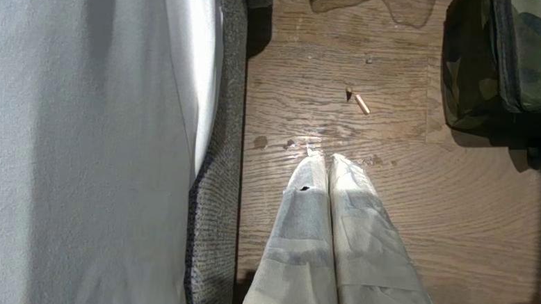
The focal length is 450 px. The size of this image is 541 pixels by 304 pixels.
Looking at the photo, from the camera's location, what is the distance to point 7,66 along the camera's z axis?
0.369 ft

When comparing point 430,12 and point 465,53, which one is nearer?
point 465,53

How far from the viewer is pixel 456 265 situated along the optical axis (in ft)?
2.033

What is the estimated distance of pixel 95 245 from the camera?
0.152m

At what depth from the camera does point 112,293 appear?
164 millimetres

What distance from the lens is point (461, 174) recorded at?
641 mm

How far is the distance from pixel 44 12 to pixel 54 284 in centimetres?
7.4

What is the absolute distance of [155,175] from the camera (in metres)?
0.219

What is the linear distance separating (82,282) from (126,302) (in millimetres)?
38

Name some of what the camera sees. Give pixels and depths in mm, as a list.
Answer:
- tiny tan scrap (360, 103): 667 mm
- wood floor (464, 227): 628 mm

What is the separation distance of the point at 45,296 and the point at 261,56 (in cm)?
59.5

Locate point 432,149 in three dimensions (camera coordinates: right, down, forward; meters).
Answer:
(0.235, -0.002, 0.650)

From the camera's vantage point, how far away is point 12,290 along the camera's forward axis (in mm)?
109

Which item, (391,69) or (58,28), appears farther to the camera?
(391,69)

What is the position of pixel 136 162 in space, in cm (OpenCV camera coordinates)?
(-5.7, 0.5, 19.3)

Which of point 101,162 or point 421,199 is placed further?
point 421,199

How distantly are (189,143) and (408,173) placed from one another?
1.447 ft

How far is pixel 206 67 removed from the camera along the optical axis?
0.277 m
